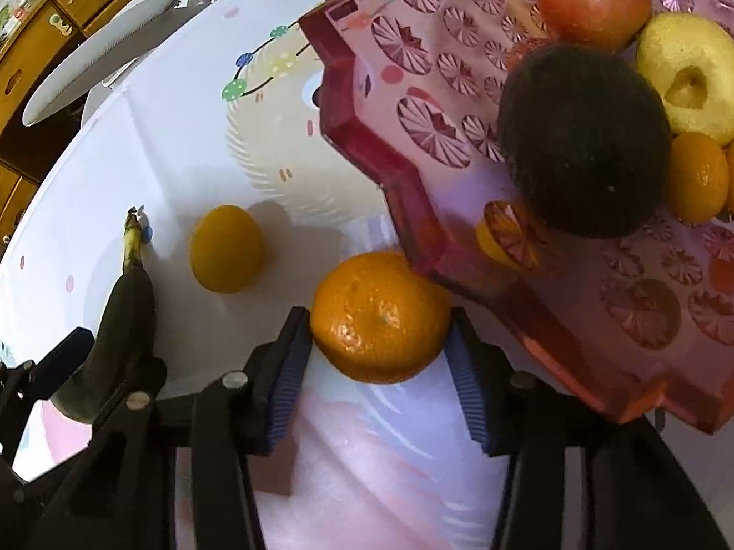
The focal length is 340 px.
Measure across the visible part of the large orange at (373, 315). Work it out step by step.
Physical size ~ 4.3 cm
Endpoints: (326, 276), (430, 362)
Size in the image = sqrt((430 - 326)**2 + (362 - 276)**2) = 135 px
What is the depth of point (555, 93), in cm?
7.4
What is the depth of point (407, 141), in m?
0.084
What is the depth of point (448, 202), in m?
0.077
